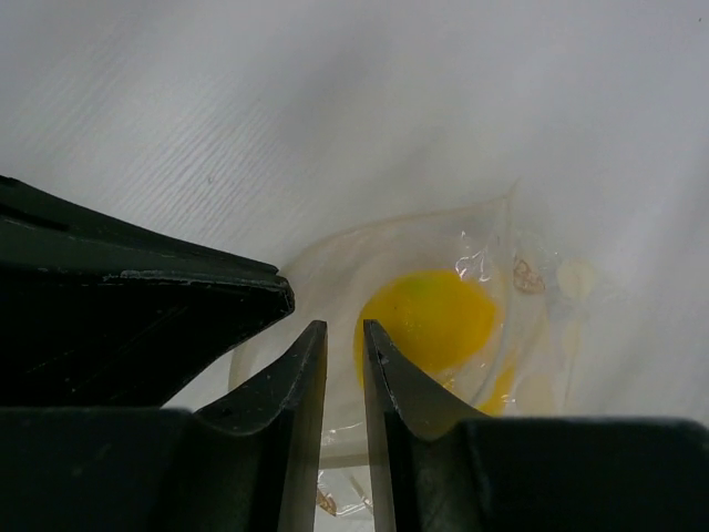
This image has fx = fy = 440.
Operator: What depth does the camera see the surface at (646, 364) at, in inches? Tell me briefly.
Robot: I'd say 8.5 inches.
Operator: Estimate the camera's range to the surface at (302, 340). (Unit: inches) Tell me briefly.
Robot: 4.7 inches, roughly.
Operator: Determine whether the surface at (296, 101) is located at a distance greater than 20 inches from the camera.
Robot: No
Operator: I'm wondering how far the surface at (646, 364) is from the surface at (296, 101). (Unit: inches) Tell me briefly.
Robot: I get 8.8 inches.
